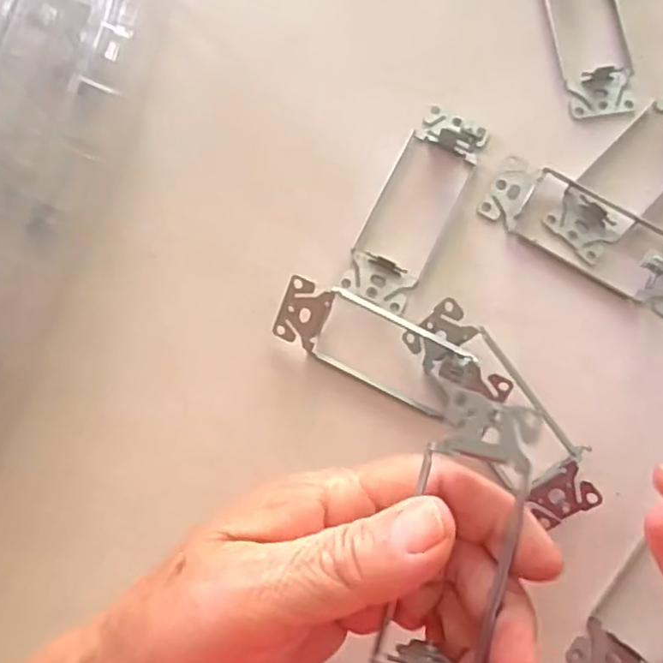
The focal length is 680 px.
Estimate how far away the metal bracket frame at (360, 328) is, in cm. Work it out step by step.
Edges: (286, 286), (506, 397)
True span: about 11.2 cm
Span in the image = sqrt((506 - 286)^2 + (397 - 286)^2) = 246 px
Depth = focal length * true span / span in the image = 680 * 11.2 / 246 = 31.0 cm
